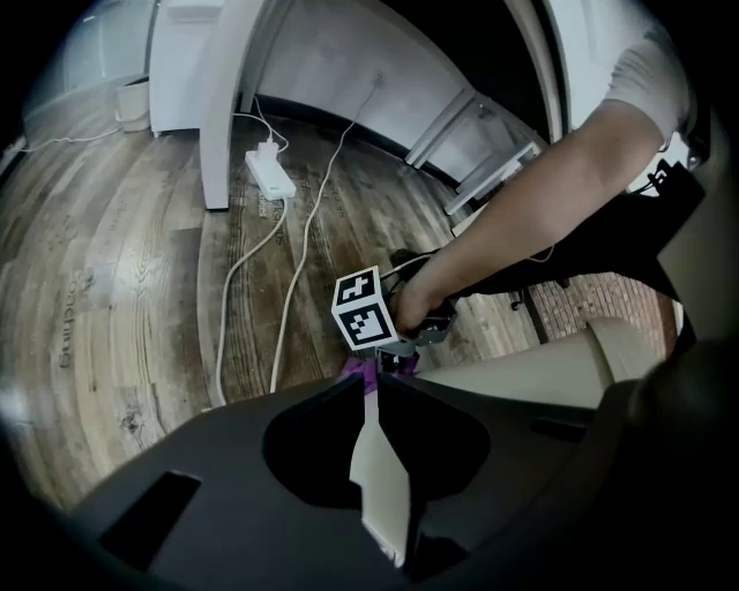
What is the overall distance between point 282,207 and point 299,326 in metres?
0.32

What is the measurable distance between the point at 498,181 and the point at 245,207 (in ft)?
6.97

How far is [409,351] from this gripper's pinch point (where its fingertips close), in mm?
130

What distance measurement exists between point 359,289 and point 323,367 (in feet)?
0.64

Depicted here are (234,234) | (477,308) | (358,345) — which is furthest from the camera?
(477,308)

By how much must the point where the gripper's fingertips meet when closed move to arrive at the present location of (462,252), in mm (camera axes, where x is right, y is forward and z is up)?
(99, 75, 96)

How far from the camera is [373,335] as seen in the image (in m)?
0.22

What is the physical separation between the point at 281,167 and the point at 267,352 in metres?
0.51

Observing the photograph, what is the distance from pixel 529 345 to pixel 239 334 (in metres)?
1.71

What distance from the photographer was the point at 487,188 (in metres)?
1.47

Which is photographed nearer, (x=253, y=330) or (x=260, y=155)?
(x=253, y=330)

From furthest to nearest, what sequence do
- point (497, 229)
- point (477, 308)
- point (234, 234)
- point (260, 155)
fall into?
point (477, 308)
point (260, 155)
point (234, 234)
point (497, 229)

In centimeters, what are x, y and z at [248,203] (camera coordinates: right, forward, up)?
(-30.4, 36.4, 21.6)

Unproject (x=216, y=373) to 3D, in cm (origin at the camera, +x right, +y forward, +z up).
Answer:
(-24.8, 21.4, -13.7)

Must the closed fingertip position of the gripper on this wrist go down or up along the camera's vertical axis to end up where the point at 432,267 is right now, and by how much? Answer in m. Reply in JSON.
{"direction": "up", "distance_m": 0.081}

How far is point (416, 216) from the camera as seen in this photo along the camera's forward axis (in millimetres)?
789

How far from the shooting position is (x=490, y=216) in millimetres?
164

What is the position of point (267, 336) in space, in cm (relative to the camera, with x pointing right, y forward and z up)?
(-18.4, 28.4, -8.5)

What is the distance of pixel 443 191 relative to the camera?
1.32 m

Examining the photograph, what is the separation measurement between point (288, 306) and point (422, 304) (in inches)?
9.84

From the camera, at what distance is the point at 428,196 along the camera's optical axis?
1030mm

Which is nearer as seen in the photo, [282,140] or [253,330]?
[253,330]

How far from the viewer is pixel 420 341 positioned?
0.25 meters

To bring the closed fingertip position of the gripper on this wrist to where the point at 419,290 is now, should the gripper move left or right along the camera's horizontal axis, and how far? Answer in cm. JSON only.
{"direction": "right", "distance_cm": 5.5}

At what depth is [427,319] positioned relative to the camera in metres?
0.24

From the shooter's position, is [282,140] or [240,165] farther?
[282,140]

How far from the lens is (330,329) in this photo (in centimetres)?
35.6
